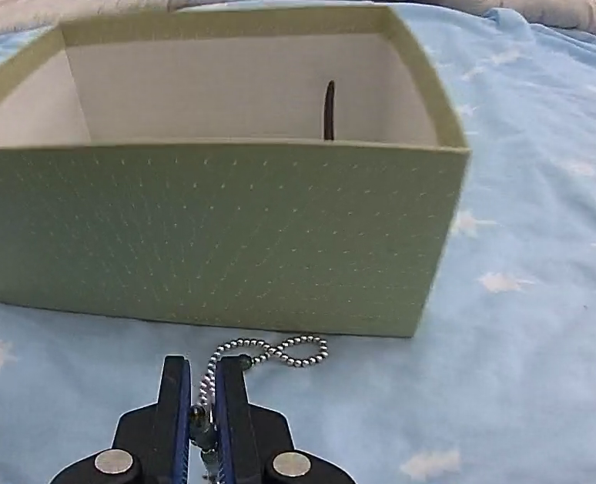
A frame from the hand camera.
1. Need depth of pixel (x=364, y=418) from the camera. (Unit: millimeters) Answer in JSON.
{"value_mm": 196}
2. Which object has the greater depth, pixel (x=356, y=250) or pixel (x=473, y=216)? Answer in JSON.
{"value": "pixel (x=473, y=216)"}
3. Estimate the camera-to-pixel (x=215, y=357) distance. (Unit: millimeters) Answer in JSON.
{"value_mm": 212}
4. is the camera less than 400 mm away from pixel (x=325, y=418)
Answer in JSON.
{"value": true}
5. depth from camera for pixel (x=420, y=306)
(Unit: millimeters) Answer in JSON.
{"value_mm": 211}
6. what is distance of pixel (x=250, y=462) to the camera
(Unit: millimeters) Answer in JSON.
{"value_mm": 81}
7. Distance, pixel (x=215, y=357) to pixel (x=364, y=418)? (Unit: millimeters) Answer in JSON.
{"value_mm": 74}
